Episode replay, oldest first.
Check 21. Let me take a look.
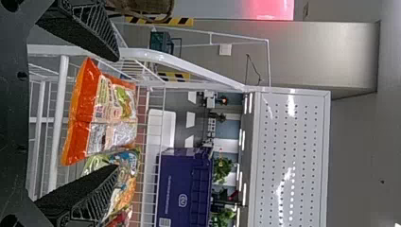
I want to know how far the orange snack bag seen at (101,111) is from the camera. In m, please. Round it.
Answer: 0.3
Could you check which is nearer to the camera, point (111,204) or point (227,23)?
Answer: point (111,204)
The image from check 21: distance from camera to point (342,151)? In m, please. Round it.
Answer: 2.5
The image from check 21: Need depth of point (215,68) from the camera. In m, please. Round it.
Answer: 2.2
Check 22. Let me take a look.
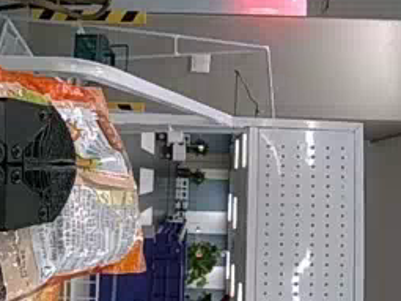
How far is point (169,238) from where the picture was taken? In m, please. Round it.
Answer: 1.2
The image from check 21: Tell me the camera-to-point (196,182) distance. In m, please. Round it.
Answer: 1.2
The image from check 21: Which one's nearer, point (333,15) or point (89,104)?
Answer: point (89,104)
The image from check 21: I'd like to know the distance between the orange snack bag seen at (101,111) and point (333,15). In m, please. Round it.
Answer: 3.7
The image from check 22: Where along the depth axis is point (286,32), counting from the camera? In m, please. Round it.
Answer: 2.3
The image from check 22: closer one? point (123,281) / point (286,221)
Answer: point (286,221)
